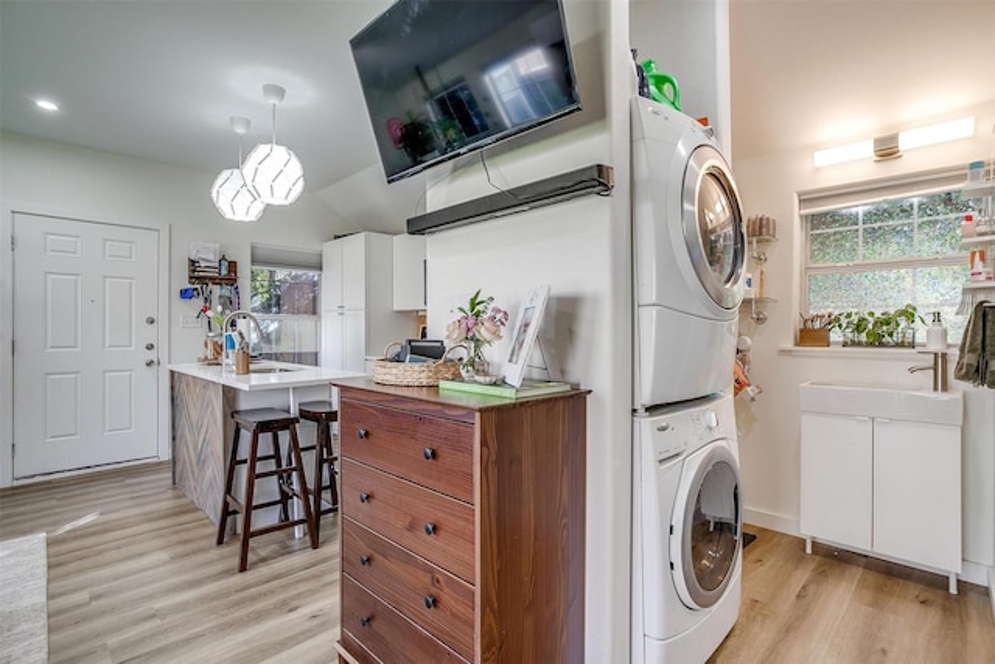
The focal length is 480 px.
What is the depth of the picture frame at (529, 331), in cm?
135.3
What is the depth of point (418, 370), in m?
1.452
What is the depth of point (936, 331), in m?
2.386
